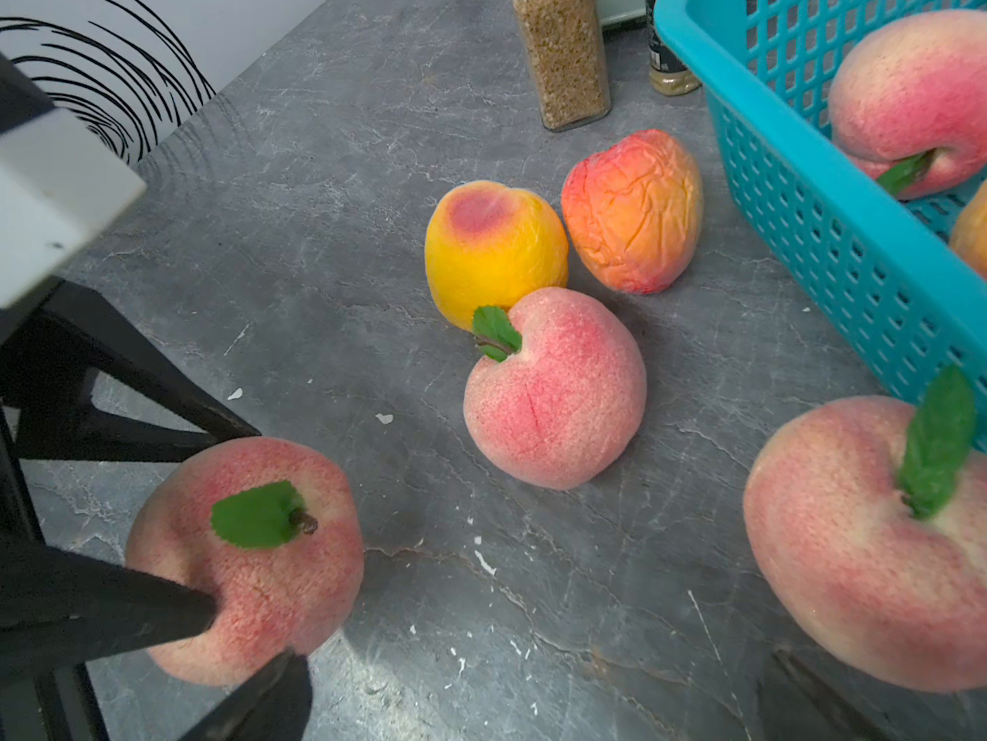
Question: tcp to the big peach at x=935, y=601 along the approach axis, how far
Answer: 0.7 inches

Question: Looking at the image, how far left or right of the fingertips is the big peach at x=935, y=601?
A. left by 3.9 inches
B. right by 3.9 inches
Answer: B

